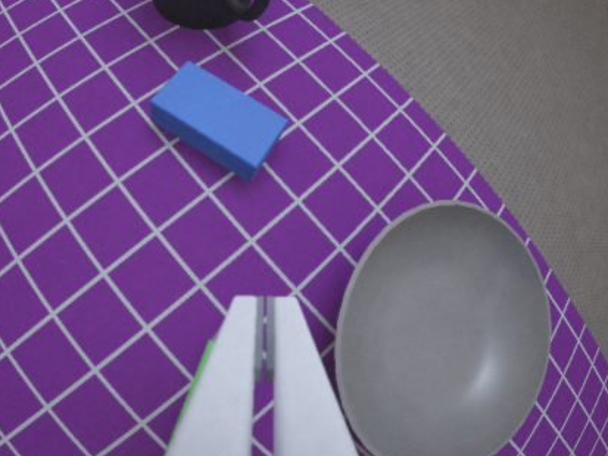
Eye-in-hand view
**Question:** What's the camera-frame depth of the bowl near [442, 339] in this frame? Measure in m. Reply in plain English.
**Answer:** Maybe 0.245 m.

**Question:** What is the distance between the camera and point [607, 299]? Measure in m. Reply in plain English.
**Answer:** Its depth is about 1.261 m.

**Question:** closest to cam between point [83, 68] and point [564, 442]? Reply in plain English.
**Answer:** That would be point [83, 68].

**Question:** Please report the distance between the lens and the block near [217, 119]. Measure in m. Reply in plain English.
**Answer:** Somewhere near 0.211 m.

